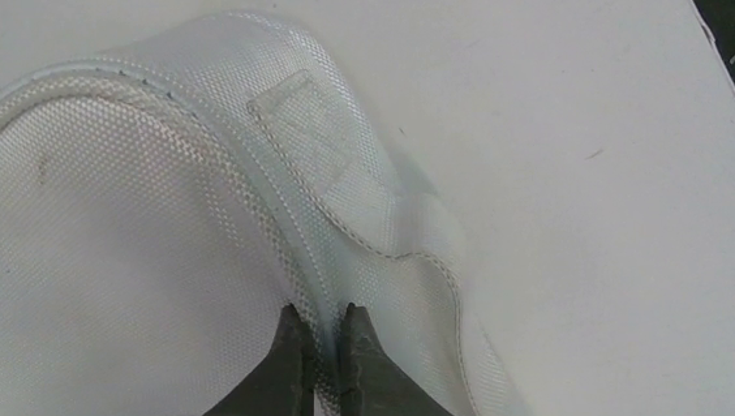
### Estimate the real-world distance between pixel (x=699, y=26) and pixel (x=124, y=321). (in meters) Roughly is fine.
0.18 m

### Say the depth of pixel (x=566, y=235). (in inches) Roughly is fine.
8 in

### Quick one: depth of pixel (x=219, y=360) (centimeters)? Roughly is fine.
16 cm

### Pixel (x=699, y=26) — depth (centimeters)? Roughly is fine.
16 cm

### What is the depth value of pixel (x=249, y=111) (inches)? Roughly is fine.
6 in

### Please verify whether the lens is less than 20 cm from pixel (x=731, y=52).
yes

